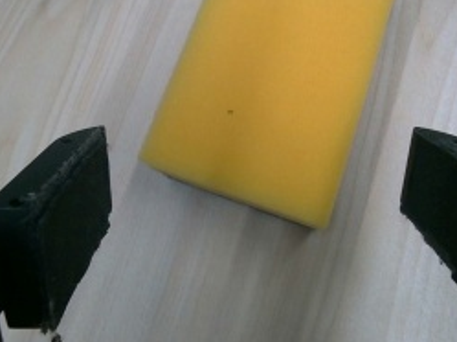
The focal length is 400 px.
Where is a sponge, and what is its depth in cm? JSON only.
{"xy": [283, 61], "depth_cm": 14.5}
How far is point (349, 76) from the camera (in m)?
0.140
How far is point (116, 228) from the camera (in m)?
0.172
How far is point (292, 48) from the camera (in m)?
0.145
